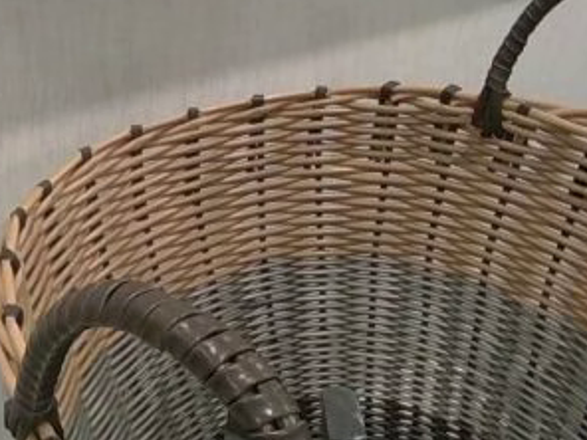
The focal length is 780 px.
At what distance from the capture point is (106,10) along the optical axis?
20.19 inches

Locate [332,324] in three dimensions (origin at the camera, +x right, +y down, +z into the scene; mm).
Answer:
(27, 73, 554)

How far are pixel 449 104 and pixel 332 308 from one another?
165 millimetres

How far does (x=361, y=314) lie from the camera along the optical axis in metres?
0.550

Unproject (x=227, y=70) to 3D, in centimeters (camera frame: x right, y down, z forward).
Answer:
(-5.4, -12.1, 62.0)

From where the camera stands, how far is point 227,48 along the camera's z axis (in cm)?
61.1

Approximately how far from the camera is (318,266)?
536mm

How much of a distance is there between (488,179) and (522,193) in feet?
0.071

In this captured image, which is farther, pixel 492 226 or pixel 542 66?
pixel 542 66

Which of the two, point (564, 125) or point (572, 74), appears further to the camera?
point (572, 74)

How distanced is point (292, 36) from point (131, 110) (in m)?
0.171

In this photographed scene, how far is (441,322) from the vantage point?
1.752ft

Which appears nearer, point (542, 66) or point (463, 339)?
point (463, 339)

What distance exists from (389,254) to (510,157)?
10.5 cm

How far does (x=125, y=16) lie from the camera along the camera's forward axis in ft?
1.727

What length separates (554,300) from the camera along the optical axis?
0.477m

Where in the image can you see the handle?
(157, 324)

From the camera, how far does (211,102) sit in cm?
62.2
